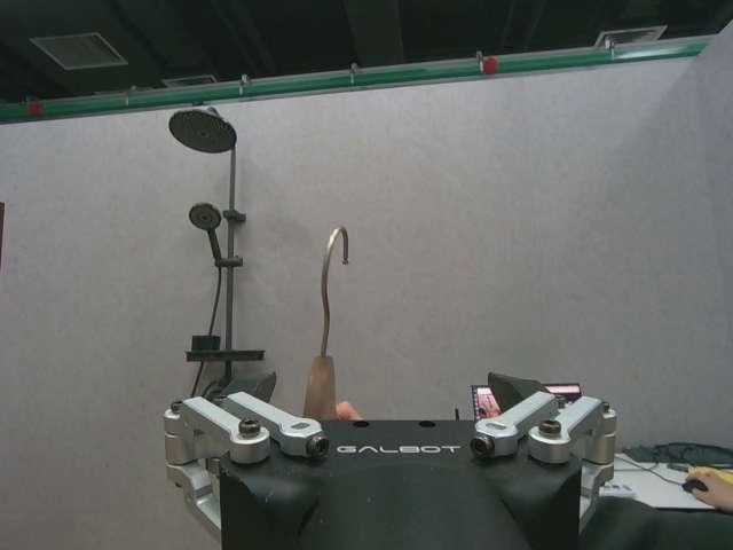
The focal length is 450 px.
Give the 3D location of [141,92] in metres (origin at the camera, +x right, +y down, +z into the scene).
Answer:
(-1.933, -1.633, 3.911)

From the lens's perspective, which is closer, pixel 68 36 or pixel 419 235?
pixel 419 235

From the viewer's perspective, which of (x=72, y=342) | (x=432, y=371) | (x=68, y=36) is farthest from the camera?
(x=68, y=36)

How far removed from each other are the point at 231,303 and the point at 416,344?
734 mm

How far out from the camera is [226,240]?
1.855 meters

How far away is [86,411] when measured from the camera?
1.834 metres

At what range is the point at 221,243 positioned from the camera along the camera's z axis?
1855 millimetres

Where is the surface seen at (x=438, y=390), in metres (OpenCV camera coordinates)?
(0.286, 0.418, 1.669)

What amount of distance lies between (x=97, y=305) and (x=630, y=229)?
2156mm

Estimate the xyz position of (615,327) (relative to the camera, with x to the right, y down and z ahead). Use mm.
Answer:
(924, 179, 1620)

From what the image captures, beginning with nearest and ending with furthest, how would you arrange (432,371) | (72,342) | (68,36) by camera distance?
(432,371), (72,342), (68,36)

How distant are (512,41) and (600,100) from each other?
303.9cm

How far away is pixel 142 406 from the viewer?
5.925ft

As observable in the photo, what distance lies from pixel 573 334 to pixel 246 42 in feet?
12.816

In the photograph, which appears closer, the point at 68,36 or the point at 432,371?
the point at 432,371

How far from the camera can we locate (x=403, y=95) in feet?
5.821

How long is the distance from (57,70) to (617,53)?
16.339ft

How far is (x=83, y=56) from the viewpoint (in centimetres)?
407.1

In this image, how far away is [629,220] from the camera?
1.664m

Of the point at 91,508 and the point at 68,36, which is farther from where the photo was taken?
the point at 68,36

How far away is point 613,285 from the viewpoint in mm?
1639

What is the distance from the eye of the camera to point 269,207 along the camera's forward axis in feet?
6.077

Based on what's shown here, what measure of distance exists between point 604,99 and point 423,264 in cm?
95.9
